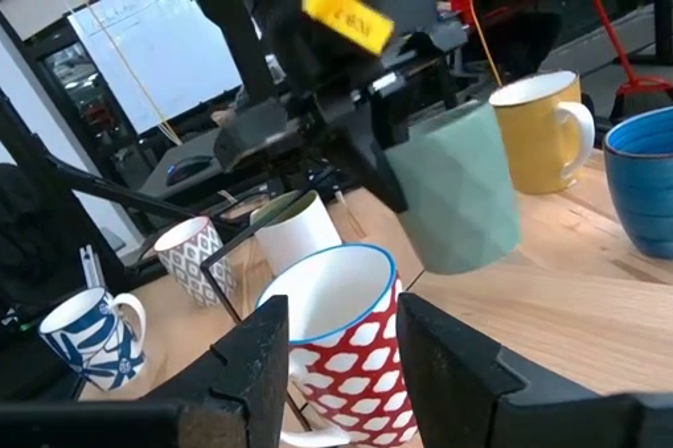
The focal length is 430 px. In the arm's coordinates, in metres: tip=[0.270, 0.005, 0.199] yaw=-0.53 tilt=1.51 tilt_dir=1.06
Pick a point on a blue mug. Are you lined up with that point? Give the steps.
Blue mug: at (668, 179)
Where the gripper would land, going straight down: below the picture
Error right in the picture: about 0.219 m
Error up in the picture: about 0.201 m
Picture right, in the arm's axes = (cos(yaw), sin(yaw)) = (cos(-0.53), sin(-0.53)) = (0.863, -0.506)
Picture up, in the arm's axes = (-sin(yaw), cos(yaw)) = (0.506, 0.863)
Move = error right * picture right + error up * picture up = 0.219 * (0.863, -0.506) + 0.201 * (0.506, 0.863) = (0.291, 0.063) m
Target = tip + move = (0.270, 0.005) + (0.291, 0.063) = (0.561, 0.068) m
Distance to move = sqrt(0.291^2 + 0.063^2) = 0.298 m
Lined up (within 0.02 m)? 0.298 >= 0.02, so no
